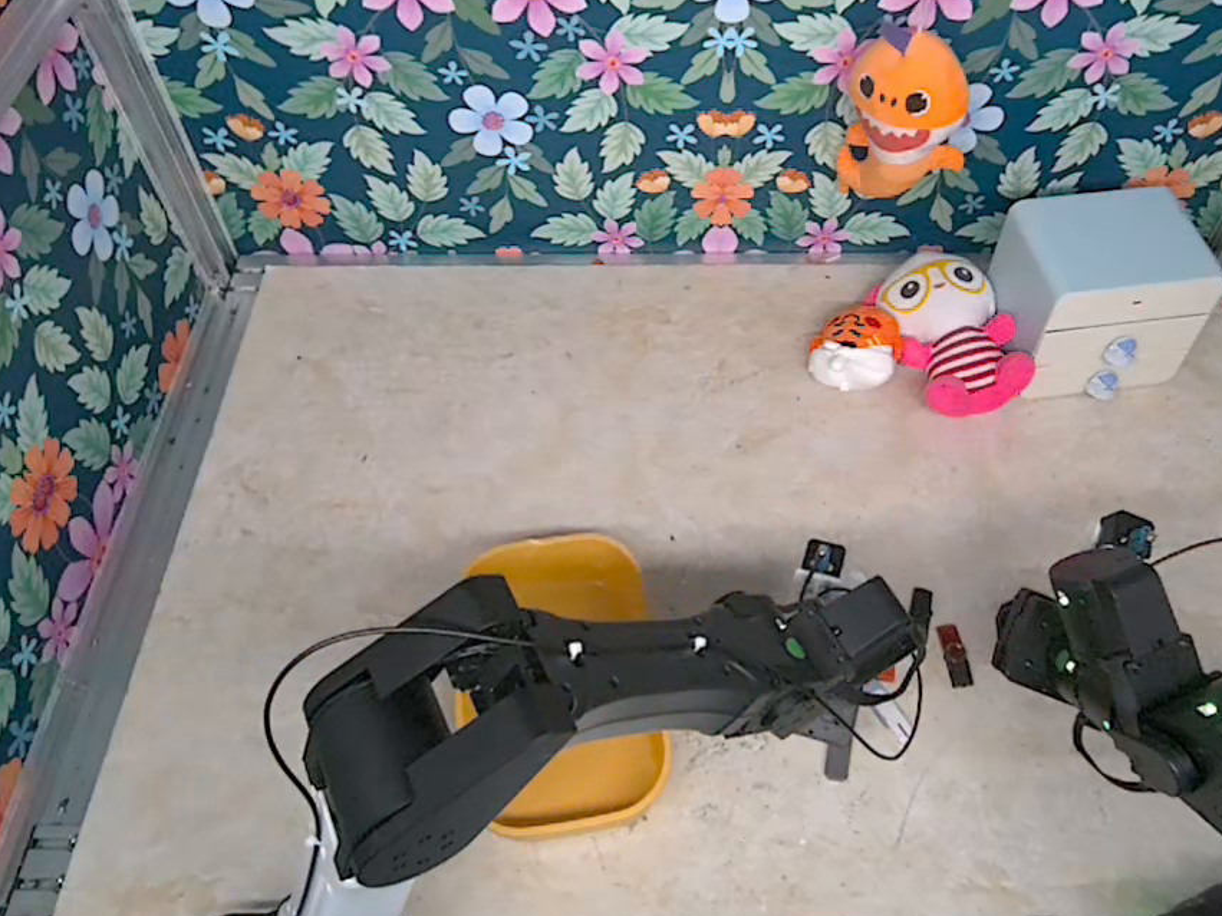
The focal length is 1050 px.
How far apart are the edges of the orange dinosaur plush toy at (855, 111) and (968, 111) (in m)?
0.105
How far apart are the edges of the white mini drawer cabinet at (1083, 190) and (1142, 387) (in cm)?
21.0
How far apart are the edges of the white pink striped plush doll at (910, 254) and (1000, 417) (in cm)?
19.3
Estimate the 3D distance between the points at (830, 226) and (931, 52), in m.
0.289
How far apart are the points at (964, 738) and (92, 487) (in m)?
0.853
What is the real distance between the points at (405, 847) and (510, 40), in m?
0.784
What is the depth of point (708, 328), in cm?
116.9
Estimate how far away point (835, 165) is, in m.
1.160
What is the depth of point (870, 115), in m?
1.020
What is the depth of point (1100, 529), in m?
0.796
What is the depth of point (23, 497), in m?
0.925
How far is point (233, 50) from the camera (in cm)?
105.6
